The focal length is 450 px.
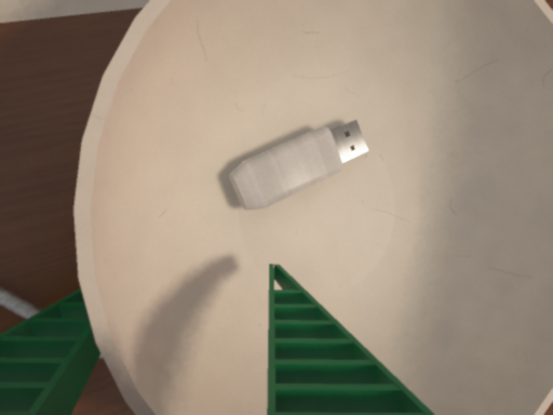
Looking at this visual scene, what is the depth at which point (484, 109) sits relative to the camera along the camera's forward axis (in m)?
0.161

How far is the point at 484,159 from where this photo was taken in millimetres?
167

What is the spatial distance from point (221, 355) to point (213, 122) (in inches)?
2.82

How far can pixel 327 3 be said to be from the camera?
13.8cm

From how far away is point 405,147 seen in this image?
0.564ft

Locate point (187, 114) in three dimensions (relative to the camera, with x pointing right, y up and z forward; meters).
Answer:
(-0.026, 0.027, 0.132)

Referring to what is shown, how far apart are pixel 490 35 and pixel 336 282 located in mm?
97

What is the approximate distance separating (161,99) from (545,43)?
0.382 feet

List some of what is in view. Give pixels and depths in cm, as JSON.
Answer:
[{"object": "bowl", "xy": [359, 238], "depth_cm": 16.7}, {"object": "plug", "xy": [296, 164], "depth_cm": 14.9}]

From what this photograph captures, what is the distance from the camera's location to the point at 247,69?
0.141m

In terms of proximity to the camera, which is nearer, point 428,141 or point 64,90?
point 64,90

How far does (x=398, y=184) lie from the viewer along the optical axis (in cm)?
17.2

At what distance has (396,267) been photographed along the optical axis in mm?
173

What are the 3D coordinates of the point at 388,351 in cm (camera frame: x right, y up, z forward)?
(4.0, -5.2, 16.2)

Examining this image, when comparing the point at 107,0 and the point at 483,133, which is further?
the point at 483,133

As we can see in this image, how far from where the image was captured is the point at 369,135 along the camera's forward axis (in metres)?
0.168

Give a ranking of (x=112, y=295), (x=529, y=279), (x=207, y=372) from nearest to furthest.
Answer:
1. (x=112, y=295)
2. (x=207, y=372)
3. (x=529, y=279)

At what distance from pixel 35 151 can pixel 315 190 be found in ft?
0.297
